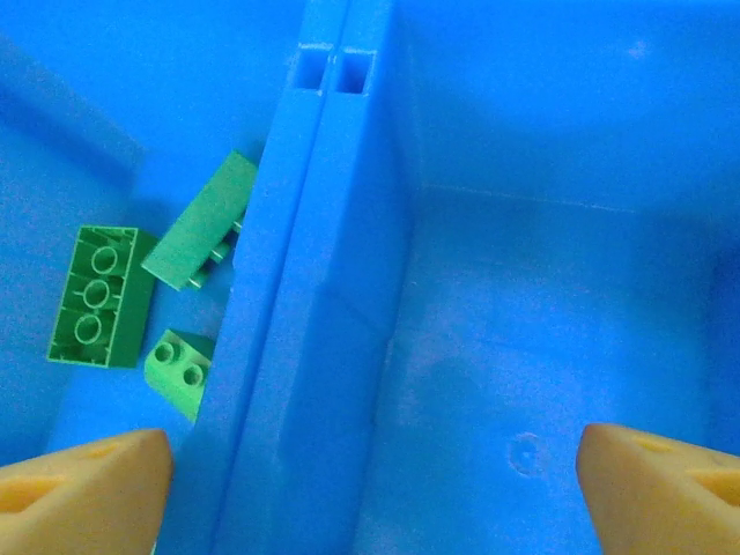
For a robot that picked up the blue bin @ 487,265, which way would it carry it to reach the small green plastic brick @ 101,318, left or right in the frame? Left
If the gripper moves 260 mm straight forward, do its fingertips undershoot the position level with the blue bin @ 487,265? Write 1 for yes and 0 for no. 0
